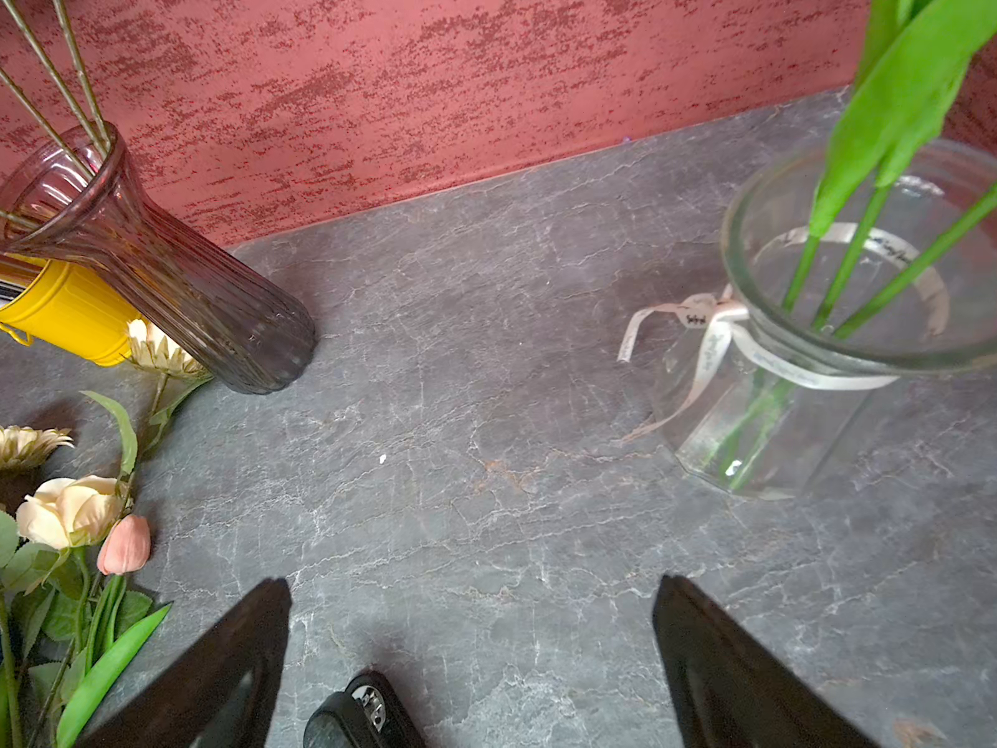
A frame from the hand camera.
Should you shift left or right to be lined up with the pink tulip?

Left

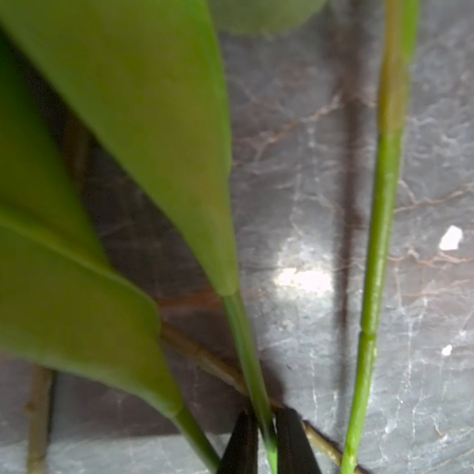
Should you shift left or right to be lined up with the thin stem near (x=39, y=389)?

Left

